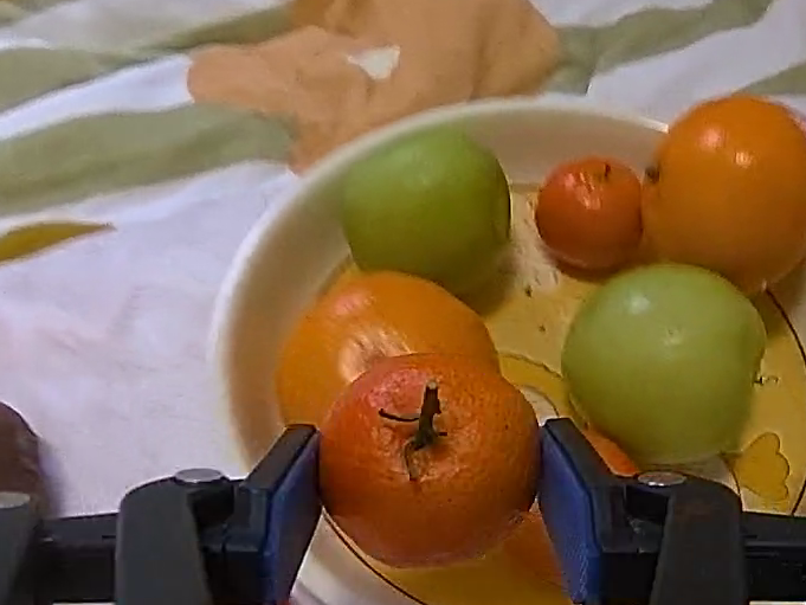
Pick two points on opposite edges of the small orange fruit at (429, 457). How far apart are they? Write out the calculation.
Actual size: about 3.5 cm
Opposite edges: (429, 355), (429, 565)
Size in pixels = 565 - 355 = 210 px
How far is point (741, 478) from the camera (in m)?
0.24
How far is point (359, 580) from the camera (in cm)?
20.2
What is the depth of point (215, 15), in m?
0.70
